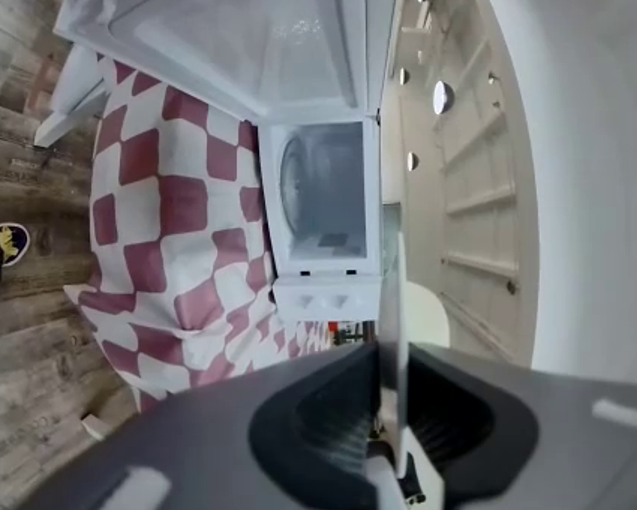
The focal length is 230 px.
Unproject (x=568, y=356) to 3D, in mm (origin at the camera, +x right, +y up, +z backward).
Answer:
(1946, -937, -1066)

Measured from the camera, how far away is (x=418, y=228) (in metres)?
5.187

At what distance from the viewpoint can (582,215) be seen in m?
0.925

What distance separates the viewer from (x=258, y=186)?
472mm

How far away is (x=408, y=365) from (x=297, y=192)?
54.8 centimetres

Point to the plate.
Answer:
[397, 299]

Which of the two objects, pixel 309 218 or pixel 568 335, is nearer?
pixel 309 218

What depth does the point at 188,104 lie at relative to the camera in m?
0.261

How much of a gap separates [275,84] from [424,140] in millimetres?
5567

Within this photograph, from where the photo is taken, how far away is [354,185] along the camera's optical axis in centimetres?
66.6

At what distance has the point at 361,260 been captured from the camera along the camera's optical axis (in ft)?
1.587

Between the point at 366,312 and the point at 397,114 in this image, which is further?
the point at 397,114

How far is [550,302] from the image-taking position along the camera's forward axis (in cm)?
106.7

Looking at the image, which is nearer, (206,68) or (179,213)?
(206,68)

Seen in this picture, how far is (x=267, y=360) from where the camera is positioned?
0.495 meters

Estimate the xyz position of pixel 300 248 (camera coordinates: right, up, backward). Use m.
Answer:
(-0.045, 0.016, -0.566)

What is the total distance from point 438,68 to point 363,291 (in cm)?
548.1

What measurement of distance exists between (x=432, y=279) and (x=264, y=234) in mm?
5714
